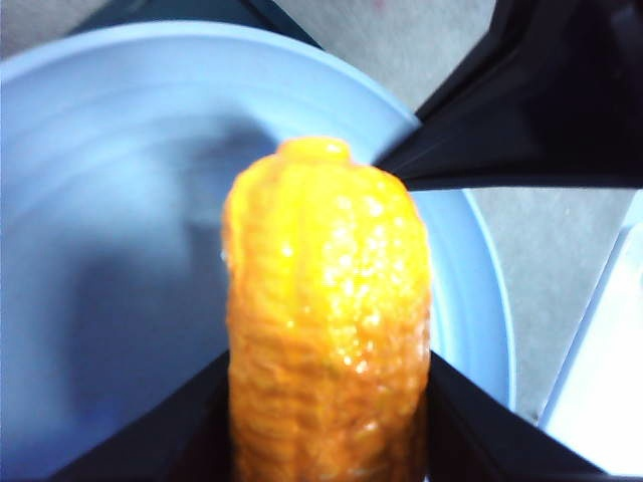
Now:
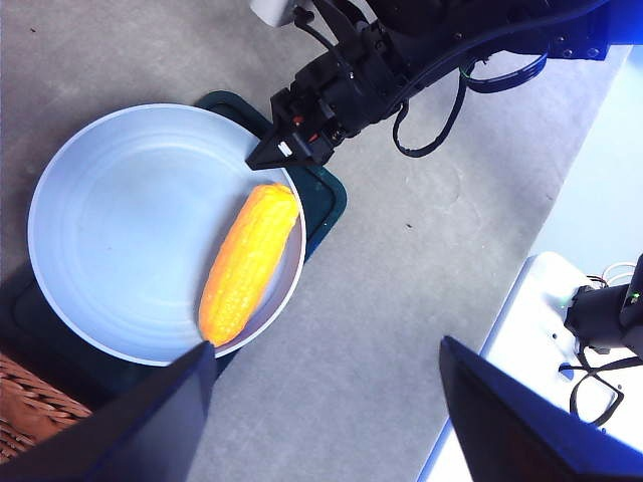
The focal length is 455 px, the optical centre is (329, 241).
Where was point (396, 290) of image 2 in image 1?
hidden
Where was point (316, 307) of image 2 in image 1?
hidden
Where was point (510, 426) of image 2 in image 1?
on the gripper
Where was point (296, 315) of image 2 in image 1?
hidden
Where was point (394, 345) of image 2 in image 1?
hidden
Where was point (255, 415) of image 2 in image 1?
hidden
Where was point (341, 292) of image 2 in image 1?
hidden
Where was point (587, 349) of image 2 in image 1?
out of view
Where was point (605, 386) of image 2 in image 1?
out of view
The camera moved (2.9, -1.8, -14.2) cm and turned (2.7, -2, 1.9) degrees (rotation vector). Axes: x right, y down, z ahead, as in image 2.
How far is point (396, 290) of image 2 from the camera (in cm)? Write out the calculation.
Same point in image 1: hidden, so can't triangulate
Depth ≈ 44.0 cm
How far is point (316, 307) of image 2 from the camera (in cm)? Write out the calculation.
Same point in image 1: hidden, so can't triangulate
Depth ≈ 41.1 cm
